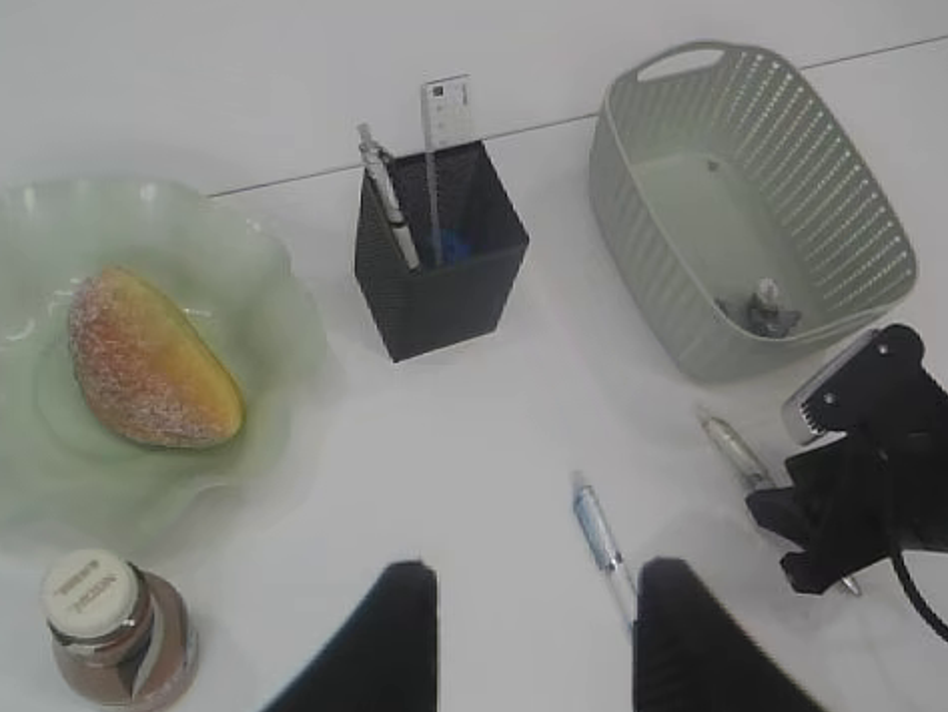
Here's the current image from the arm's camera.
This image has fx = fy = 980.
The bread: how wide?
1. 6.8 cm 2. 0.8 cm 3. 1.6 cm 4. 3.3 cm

1.

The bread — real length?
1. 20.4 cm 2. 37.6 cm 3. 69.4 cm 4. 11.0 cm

4.

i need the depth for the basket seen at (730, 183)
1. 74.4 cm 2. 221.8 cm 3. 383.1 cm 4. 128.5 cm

1.

